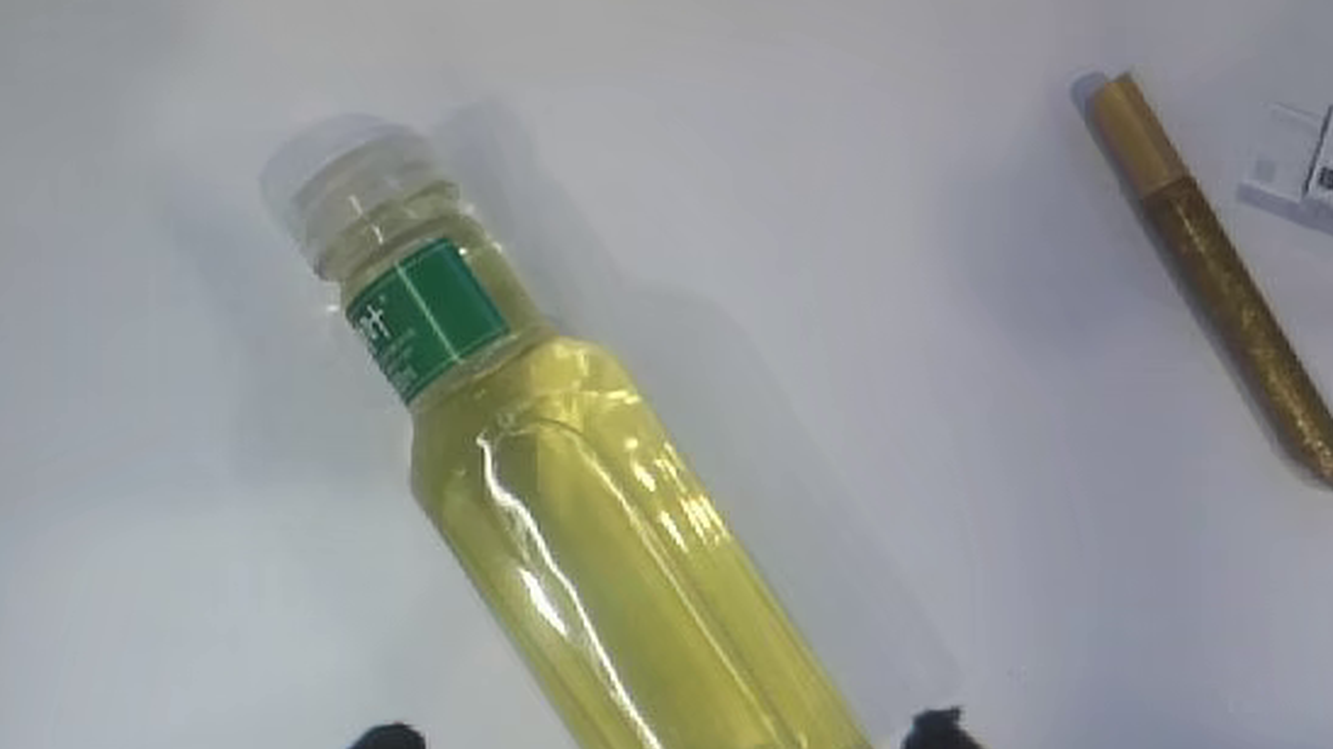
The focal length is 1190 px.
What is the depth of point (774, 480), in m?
0.333
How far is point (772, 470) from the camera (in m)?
0.333
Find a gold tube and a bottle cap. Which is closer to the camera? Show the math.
Gold tube: pixel (1185, 224), depth ≈ 32.3 cm
Bottle cap: pixel (341, 166), depth ≈ 28.7 cm
Compare the depths: 28.7 < 32.3
Answer: bottle cap
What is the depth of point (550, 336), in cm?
29.0
